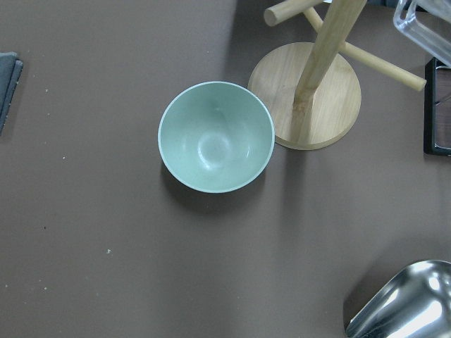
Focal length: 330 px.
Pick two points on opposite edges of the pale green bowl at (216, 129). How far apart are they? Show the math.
Actual size ≈ 13.4 cm
Edge pixels: (158, 137), (274, 137)
Size in pixels = 274 - 158 = 116 px
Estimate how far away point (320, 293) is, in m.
0.393
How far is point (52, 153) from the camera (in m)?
0.437
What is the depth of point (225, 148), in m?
0.423
